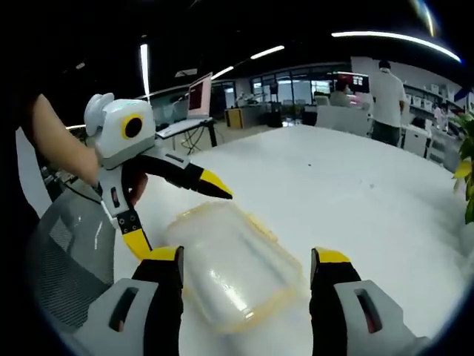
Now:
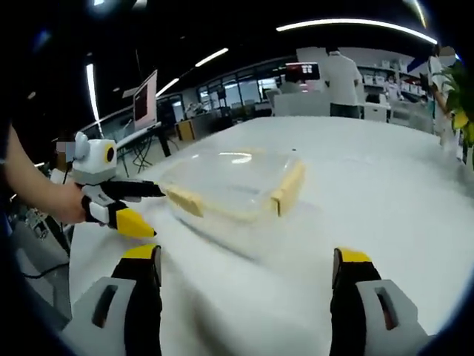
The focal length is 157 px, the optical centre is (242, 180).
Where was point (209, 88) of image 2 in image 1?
[263, 81]
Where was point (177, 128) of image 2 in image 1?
[226, 114]
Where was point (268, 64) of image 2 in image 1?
[323, 66]
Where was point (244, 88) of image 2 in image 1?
[297, 87]
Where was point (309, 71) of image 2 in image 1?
[360, 83]
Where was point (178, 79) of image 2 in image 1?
[232, 67]
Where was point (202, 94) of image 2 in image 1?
[255, 85]
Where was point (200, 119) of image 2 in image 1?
[250, 110]
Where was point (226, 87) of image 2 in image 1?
[279, 83]
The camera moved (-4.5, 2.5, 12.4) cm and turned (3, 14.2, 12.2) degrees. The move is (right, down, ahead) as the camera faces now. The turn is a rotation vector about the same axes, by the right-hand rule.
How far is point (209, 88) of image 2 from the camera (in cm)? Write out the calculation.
Match in image 1: (263, 81)
Lens distortion: too large to triangulate
Depth ≈ 522.5 cm
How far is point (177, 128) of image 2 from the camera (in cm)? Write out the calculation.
Match in image 1: (226, 114)
Lens distortion: too large to triangulate
Depth ≈ 488.3 cm
